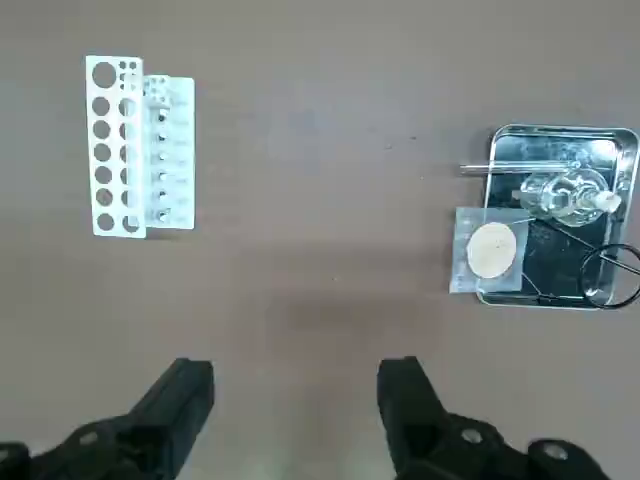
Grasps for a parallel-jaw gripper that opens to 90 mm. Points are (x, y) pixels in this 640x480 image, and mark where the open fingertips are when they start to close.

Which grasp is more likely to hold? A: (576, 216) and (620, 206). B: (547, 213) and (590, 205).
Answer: A

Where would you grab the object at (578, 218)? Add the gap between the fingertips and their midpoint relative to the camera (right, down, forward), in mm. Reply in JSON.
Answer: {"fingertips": [[586, 226], [609, 172]], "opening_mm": 70, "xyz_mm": [345, -56, 481]}

